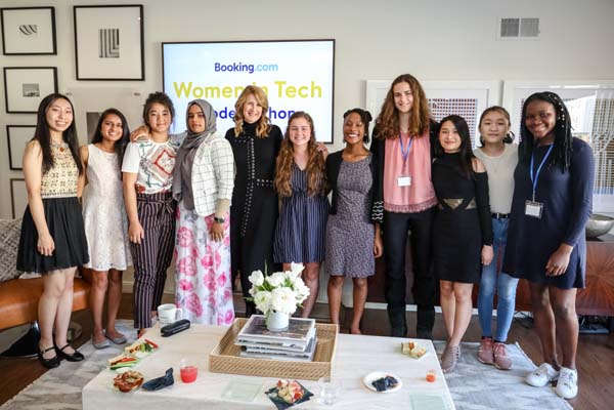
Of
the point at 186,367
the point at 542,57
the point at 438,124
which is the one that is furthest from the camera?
the point at 542,57

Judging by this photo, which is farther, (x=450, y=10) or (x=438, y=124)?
(x=450, y=10)

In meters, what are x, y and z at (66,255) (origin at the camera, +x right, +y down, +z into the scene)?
(-1.32, 0.28, 2.46)

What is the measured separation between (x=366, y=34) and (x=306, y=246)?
6.00ft

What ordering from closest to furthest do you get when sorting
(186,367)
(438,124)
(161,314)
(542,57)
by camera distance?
(186,367), (161,314), (438,124), (542,57)

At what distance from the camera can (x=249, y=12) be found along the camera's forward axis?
141 inches

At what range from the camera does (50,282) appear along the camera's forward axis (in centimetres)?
248

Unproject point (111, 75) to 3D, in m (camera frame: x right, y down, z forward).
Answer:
(-1.63, -1.08, 3.74)

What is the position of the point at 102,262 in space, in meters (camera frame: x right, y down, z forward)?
(-1.21, 0.34, 2.67)

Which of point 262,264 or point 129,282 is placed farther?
point 129,282

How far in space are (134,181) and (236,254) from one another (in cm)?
75

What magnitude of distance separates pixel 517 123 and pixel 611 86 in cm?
71

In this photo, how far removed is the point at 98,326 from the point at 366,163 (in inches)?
76.3

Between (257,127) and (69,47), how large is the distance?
220cm

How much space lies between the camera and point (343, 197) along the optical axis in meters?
2.66

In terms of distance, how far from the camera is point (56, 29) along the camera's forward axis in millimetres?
3760

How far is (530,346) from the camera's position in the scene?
292 cm

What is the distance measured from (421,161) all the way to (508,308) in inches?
40.2

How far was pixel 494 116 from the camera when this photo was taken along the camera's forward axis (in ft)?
8.17

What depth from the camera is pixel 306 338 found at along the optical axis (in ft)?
5.80

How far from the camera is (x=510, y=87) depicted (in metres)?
3.44

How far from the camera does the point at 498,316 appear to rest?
2.71 m

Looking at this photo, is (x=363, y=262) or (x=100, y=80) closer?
(x=363, y=262)
